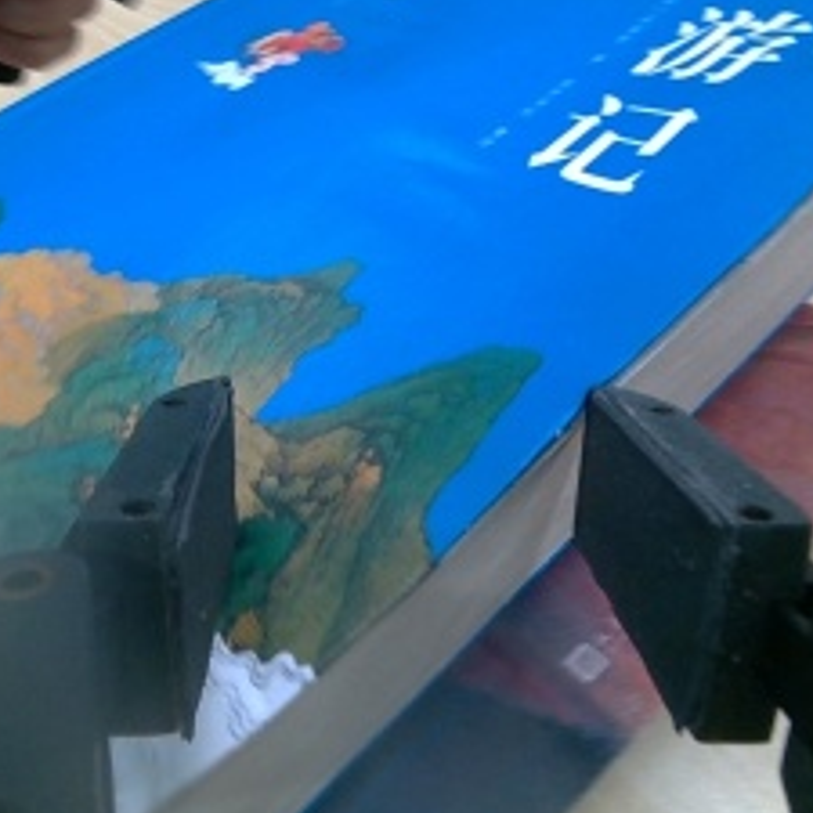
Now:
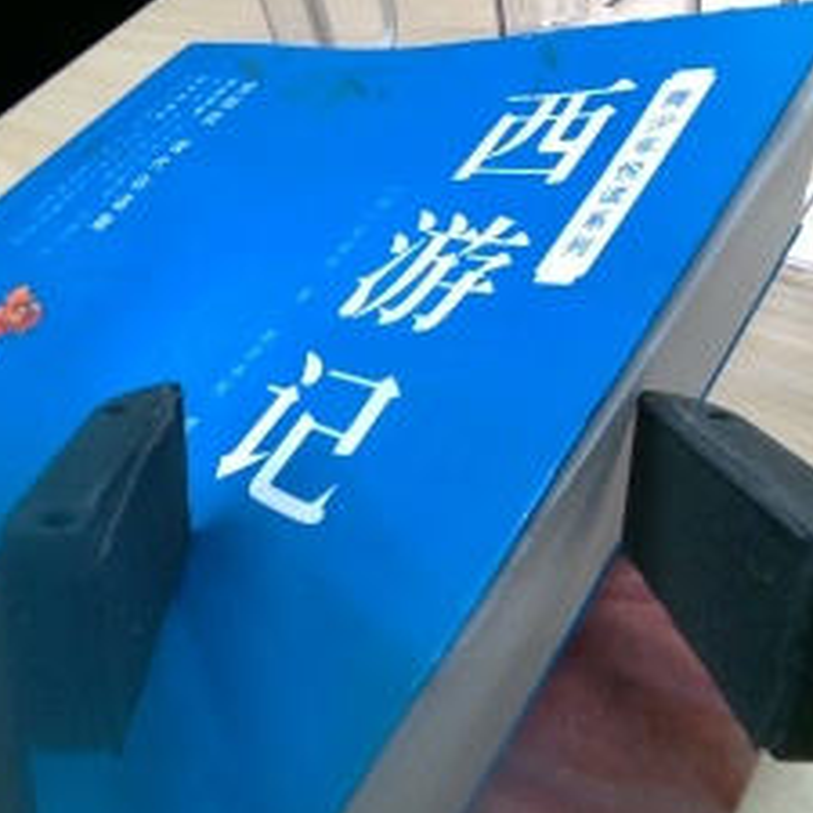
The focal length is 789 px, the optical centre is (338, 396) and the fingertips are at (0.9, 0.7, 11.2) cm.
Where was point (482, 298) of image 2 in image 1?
[769, 64]
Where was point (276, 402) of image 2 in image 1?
[579, 124]
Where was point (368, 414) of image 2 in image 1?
[668, 131]
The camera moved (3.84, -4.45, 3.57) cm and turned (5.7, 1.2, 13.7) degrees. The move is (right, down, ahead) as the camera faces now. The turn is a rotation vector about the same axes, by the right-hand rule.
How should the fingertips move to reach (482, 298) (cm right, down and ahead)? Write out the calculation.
Match in image 1: (769, 64)
Lens distortion: small
Corrected for the turn = (769, 64) rotated by (-5.7, -1.2, -13.7) degrees = (654, 70)
Shift in y = 70 − 298 = -228 px
Pixels from centre = 70 − 396 = -326 px
Depth = (focal length × move down − pixels from centre × move ahead) ÷ shift = (789 × (-4.45) − (-326) × 3.57) ÷ (-228) = (-3511.05 − (-1163.82)) ÷ (-228) = -2347.23 ÷ (-228) = 10.3 cm
Right of the camera = (x − centre x) × depth ÷ focal length = (482 − 338) × 10.3 ÷ 789 = 1.9 cm
Down from the camera = (y − centre y) × depth ÷ focal length = (298 − 396) × 10.3 ÷ 789 = -1.3 cm
Offset = (right, down, depth) − fingertips = (1.9, -1.3, 10.3) − (0.9, 0.7, 11.2) = (1.0, -2.0, -0.9) cm
If I closed now, would that point be between the fingertips? no
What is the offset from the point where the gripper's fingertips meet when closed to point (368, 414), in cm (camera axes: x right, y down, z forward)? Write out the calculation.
Match in image 1: (668, 131)
Lens distortion: small
Corrected for the turn = (668, 131) rotated by (-5.7, -1.2, -13.7) degrees = (579, 152)
Shift in y = 152 − 414 = -262 px
Pixels from centre = 152 − 396 = -244 px
Depth = (focal length × move down − pixels from centre × move ahead) ÷ shift = (789 × (-4.45) − (-244) × 3.57) ÷ (-262) = (-3511.05 − (-871.08)) ÷ (-262) = -2639.97 ÷ (-262) = 10.1 cm
Right of the camera = (x − centre x) × depth ÷ focal length = (368 − 338) × 10.1 ÷ 789 = 0.4 cm
Down from the camera = (y − centre y) × depth ÷ focal length = (414 − 396) × 10.1 ÷ 789 = 0.2 cm
Offset = (right, down, depth) − fingertips = (0.4, 0.2, 10.1) − (0.9, 0.7, 11.2) = (-0.5, -0.5, -1.1) cm
If I closed now, would that point be between the fingertips? yes
